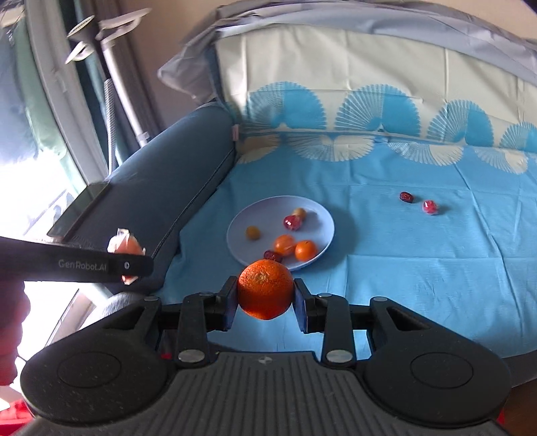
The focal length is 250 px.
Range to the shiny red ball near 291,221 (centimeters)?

About 46.6 centimeters

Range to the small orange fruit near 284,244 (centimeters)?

About 41.9 centimeters

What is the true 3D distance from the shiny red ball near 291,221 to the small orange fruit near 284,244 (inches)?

About 2.5 inches

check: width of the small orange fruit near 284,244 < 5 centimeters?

Yes

